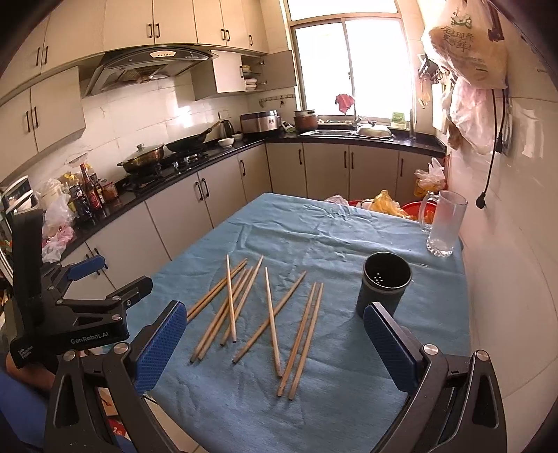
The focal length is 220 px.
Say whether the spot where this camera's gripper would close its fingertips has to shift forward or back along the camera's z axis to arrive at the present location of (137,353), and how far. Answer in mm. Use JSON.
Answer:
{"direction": "back", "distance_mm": 64}

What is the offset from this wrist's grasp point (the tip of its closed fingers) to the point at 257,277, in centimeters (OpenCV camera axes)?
(-3.9, 4.3, 33.0)

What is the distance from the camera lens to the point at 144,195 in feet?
3.15

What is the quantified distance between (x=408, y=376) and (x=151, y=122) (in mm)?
1868

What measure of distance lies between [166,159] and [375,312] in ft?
5.29

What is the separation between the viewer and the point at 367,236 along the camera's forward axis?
52.8 centimetres

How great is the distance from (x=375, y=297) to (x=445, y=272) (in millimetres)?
258

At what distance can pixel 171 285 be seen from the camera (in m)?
0.46

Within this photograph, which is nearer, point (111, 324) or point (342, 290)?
point (111, 324)

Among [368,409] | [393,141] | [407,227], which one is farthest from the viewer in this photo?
[393,141]

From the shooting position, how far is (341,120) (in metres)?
1.80

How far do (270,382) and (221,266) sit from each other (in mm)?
301

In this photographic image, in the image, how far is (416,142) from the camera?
1.21 metres

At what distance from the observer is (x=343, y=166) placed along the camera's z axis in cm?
147.6

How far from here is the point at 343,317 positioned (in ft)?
1.15

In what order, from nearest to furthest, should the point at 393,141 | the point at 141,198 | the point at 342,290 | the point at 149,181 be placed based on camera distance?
the point at 342,290
the point at 141,198
the point at 149,181
the point at 393,141

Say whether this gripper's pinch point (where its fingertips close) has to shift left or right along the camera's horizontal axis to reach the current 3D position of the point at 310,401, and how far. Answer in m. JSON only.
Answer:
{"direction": "right", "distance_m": 0.049}

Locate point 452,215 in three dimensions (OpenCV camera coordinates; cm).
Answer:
(40.1, -5.8, 36.1)

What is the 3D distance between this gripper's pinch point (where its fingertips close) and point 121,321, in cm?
11.2

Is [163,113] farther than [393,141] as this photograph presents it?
Yes

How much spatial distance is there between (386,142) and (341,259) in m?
1.20

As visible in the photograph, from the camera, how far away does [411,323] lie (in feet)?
1.01

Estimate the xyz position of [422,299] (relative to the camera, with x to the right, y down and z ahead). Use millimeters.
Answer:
(293, 116, 342)

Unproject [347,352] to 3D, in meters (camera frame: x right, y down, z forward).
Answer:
(0.115, 0.177, 0.293)

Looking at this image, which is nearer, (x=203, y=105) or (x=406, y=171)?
(x=406, y=171)

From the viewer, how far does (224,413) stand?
0.746 feet

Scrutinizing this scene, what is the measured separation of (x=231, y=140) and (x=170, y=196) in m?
0.79
